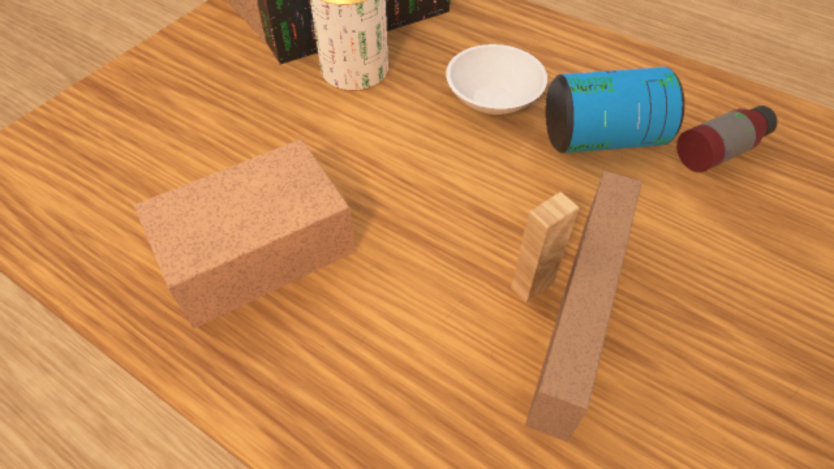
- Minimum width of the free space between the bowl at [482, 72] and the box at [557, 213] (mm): 167
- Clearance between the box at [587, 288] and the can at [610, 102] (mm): 62
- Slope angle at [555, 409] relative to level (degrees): 90
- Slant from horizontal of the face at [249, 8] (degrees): 90
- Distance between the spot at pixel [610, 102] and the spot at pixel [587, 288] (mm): 202
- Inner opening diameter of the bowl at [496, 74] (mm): 95
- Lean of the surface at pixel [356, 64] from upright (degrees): 0
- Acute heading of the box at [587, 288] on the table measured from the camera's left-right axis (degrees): 68
